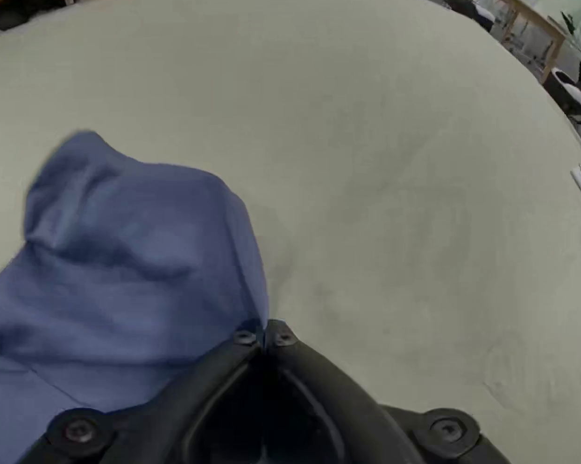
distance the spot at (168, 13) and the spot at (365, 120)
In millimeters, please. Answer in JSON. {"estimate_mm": 371}
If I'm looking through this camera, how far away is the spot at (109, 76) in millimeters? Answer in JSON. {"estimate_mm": 213}
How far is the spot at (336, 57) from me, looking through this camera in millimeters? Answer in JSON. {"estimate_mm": 253}
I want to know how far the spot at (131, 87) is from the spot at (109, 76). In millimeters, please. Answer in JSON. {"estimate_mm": 50}
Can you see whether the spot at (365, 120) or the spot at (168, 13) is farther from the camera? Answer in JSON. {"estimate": "spot at (168, 13)"}
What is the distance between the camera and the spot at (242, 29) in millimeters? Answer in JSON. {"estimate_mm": 269}
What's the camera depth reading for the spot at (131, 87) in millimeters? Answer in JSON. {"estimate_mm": 205}
